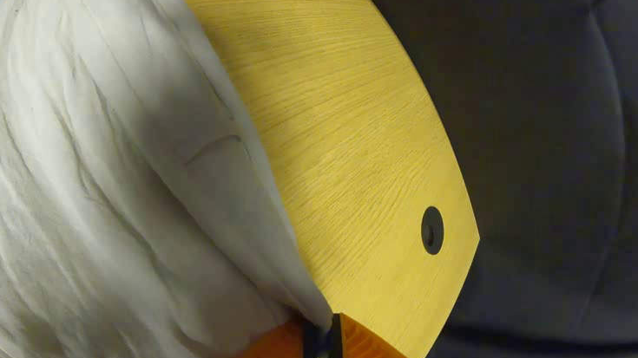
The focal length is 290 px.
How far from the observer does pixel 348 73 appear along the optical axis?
219mm

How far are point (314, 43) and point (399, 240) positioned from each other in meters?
0.20

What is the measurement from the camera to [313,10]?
207mm

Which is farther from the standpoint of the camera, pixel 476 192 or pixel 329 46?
pixel 476 192

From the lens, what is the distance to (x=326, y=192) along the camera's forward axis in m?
0.18

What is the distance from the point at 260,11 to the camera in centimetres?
16.8

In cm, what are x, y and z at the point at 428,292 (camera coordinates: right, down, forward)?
(11.8, 13.6, 25.7)

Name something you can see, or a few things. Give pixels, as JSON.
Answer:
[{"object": "trousers", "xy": [87, 208]}]

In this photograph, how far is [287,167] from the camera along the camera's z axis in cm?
16.1

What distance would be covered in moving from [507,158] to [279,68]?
0.30 metres

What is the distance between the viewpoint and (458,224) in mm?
332

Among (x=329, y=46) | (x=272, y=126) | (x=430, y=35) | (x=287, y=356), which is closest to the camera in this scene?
(x=287, y=356)

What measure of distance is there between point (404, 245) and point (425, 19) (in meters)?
0.29

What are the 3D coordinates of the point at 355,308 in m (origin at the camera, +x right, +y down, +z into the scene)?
(0.027, 0.106, 0.180)

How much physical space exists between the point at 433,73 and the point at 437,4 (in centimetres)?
10.4

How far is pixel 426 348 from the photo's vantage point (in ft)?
0.81

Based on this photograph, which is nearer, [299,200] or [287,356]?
[287,356]

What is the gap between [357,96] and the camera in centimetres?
22.1
